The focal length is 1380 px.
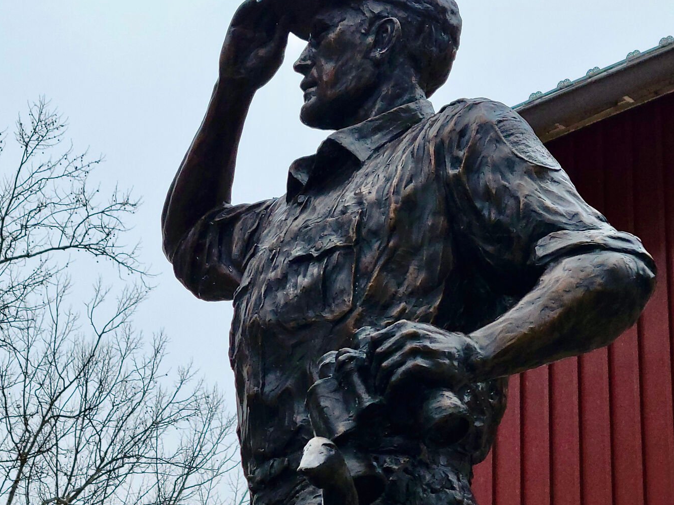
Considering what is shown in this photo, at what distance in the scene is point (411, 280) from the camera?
2.64 metres

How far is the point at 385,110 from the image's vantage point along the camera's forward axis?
9.97 ft

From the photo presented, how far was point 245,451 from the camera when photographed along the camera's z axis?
2.76 m

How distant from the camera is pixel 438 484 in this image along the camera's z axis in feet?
8.06

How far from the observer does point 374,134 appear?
2972 millimetres

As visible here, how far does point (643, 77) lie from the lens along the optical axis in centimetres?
744

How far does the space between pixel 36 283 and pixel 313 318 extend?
8.36 meters

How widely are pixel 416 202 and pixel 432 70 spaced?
1.67ft

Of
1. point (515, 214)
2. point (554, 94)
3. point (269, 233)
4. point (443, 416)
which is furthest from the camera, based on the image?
point (554, 94)

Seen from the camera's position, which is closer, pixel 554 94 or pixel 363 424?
pixel 363 424

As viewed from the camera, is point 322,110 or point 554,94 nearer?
point 322,110

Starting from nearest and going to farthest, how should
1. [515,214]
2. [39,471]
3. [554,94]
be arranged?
[515,214]
[554,94]
[39,471]

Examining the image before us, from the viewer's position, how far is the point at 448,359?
2226mm

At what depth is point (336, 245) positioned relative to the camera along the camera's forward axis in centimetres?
275

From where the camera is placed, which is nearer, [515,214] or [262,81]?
[515,214]

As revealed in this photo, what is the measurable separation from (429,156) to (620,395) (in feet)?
19.0

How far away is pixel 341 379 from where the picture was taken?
7.68 ft

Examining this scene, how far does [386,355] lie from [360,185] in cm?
67

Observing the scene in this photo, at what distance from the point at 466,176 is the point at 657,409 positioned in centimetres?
568

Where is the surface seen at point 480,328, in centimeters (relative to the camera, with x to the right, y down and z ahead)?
(27, 14, 259)

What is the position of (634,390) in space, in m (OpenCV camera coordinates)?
(1.76, 0.82, 8.18)

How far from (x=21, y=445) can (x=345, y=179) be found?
825 centimetres

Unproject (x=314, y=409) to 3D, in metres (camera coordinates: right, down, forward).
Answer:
(-0.04, 0.27, 2.38)
